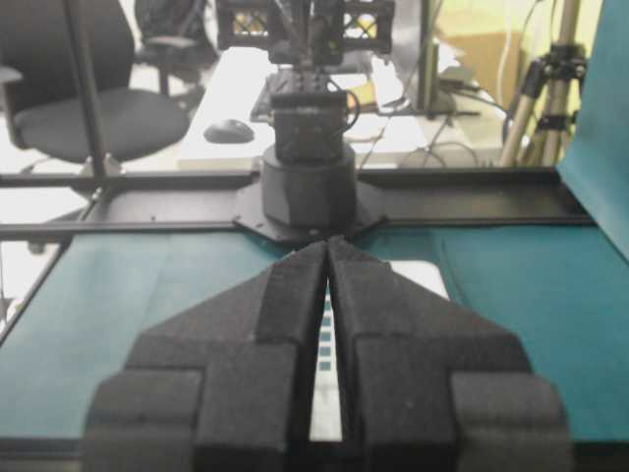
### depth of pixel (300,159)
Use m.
0.700

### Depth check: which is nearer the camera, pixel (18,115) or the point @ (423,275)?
point @ (423,275)

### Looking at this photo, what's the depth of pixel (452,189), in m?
0.895

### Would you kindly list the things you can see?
Gripper fingers, robot arm base, office chair, computer mouse, tripod, white object, cables

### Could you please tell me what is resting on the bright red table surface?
The table surface is actually teal, and a white object with a row of small dark squares is lying on it.

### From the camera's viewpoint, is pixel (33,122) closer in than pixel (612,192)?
no

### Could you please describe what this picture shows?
A dark gripper points over a teal work surface with a white object on it, with a black robot base mounted on a rail and a cluttered office area behind.

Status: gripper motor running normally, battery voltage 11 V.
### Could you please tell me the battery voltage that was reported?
The reported battery voltage is 11 V.

